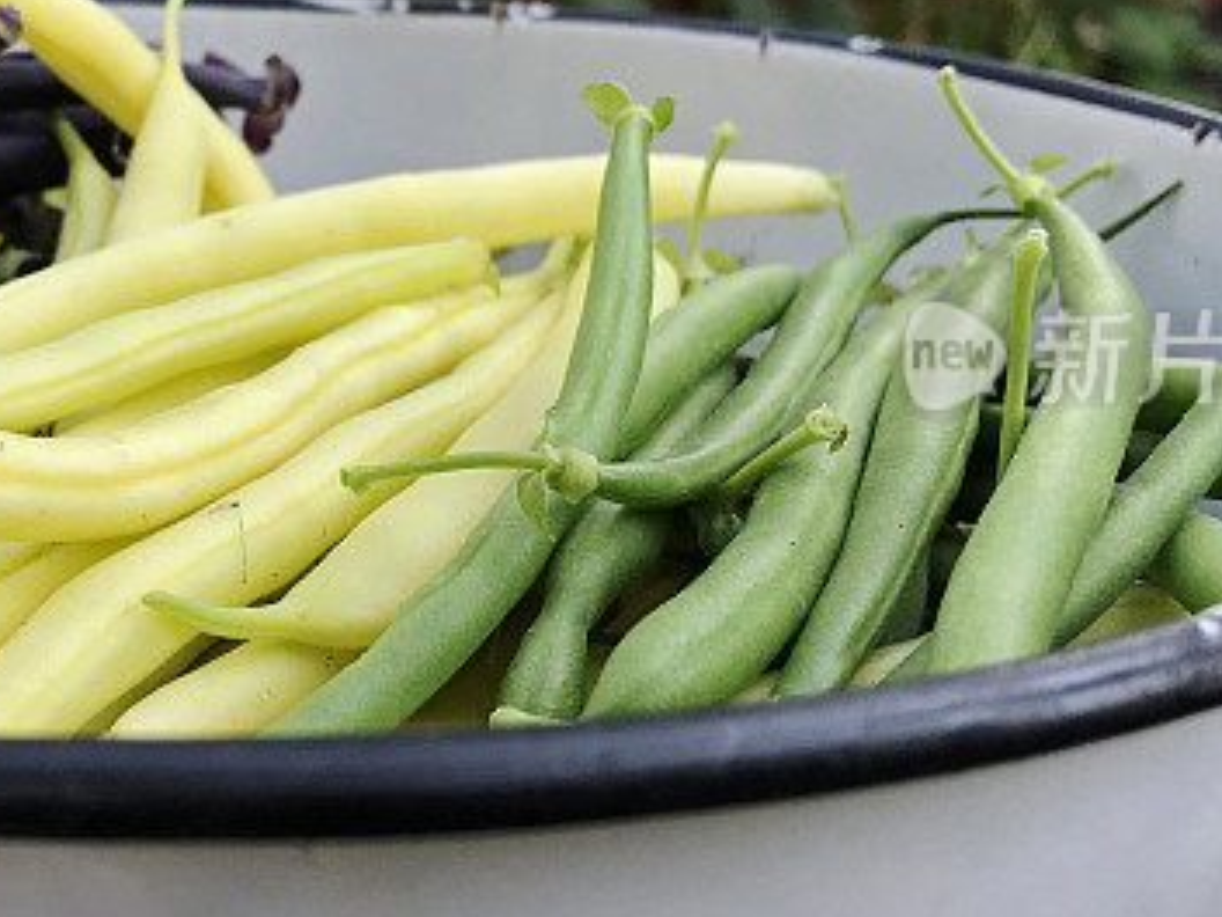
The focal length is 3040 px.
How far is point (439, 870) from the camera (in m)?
0.230
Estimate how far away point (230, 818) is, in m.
0.223
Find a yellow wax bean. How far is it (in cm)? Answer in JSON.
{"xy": [175, 272], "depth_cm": 35.8}
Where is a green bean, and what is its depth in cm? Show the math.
Position in the image: (508, 522)
Edge pixels: (383, 724), (668, 105)
Apparent size = √((668 − 383)² + (724 − 105)²) = 681 px
Real size ≈ 6.6 cm
Depth = focal length × real size ÷ apparent size = 3040 × 6.6 ÷ 681 = 29.5 cm
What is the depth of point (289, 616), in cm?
29.6
